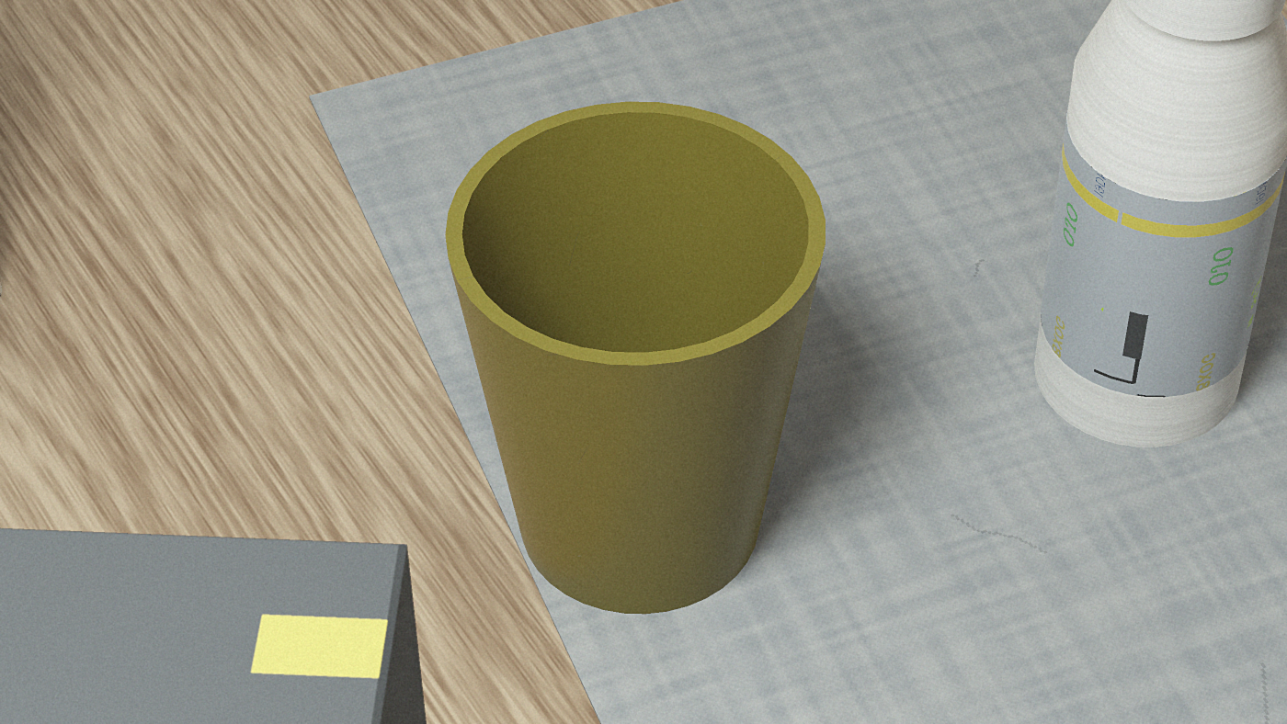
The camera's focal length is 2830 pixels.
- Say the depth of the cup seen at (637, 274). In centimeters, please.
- Roughly 54.7 cm.
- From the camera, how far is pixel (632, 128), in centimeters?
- Roughly 52.6 cm.
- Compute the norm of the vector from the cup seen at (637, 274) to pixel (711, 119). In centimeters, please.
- Roughly 4.0 cm.
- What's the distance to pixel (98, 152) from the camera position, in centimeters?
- Roughly 63.8 cm.
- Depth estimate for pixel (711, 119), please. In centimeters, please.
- Roughly 52.2 cm.
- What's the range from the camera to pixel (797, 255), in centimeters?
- Roughly 51.2 cm.
